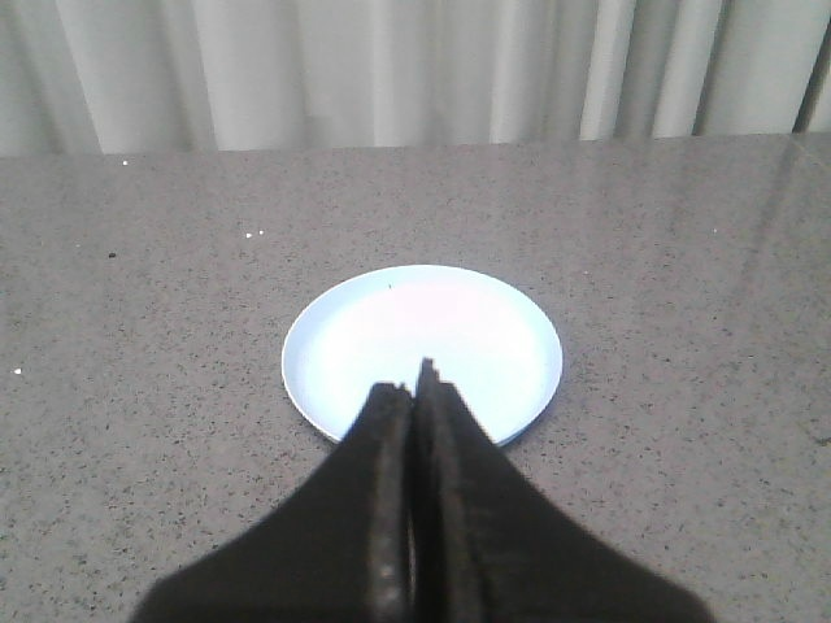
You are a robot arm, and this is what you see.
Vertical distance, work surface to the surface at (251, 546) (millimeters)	244
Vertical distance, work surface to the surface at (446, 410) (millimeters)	225
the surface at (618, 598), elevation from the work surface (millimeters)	246
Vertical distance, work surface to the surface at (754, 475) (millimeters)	0
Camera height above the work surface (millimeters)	305
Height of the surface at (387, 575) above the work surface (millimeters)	245
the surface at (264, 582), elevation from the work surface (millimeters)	247
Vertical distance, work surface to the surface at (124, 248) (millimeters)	0
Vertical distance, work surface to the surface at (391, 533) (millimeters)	241
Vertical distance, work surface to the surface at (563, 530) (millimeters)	239
